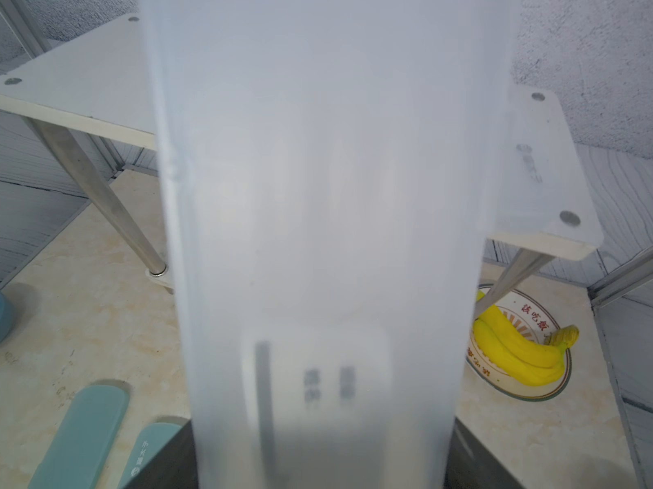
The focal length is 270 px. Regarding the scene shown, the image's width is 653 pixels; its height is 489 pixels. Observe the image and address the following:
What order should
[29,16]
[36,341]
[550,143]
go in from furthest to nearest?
1. [29,16]
2. [36,341]
3. [550,143]

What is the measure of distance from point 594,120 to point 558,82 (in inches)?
3.05

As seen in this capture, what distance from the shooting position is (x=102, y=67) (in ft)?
0.86

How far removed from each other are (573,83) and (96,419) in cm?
78.2

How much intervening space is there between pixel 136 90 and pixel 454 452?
0.32 meters

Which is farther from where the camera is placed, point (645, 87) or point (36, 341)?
point (36, 341)

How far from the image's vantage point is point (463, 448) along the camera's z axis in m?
0.07

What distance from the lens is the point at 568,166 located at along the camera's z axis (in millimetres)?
211

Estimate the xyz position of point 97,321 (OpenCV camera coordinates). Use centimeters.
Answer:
(-40.3, 12.7, 47.1)

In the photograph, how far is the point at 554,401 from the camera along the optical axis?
437 mm

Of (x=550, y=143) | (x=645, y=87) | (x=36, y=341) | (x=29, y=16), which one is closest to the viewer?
(x=550, y=143)

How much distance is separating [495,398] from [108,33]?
68.7 cm

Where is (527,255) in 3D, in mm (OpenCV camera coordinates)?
(145, 8, 201)

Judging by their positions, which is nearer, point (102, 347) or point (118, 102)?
point (118, 102)

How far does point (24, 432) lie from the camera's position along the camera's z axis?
1.237 feet

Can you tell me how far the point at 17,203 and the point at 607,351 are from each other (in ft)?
3.81

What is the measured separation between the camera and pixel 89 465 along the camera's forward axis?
35.0 cm

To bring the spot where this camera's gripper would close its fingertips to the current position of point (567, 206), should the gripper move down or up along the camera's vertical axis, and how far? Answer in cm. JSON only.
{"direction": "up", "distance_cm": 7.8}

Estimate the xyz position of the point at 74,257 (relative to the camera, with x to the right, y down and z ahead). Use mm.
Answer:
(-504, 25, 539)

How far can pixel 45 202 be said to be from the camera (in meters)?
0.59

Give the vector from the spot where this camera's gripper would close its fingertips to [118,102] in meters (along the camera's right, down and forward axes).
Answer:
(-0.175, -0.166, 0.141)

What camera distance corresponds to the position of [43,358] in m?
0.43

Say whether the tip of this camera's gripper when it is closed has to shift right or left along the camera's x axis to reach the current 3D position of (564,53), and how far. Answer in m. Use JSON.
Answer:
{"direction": "right", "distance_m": 0.296}

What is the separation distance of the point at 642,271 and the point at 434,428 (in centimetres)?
69.7

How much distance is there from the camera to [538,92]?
0.28 metres

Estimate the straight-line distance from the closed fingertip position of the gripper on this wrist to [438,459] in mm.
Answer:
37
